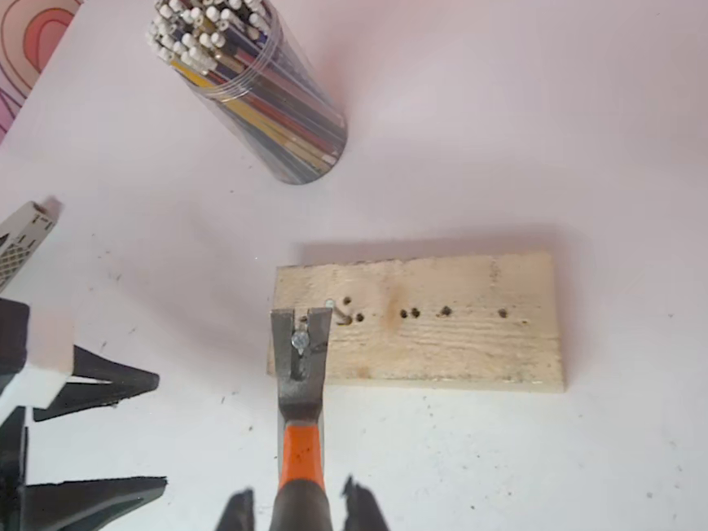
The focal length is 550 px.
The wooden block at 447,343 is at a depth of 0.376 meters.
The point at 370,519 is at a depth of 0.079 meters.
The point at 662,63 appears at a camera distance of 0.422 meters.
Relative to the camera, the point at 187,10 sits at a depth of 0.338 meters.
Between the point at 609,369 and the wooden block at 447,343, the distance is 0.104 meters.
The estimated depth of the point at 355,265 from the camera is 0.414 meters.
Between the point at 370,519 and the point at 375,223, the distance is 0.388 meters.
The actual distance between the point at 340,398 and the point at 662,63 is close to 0.339 meters.
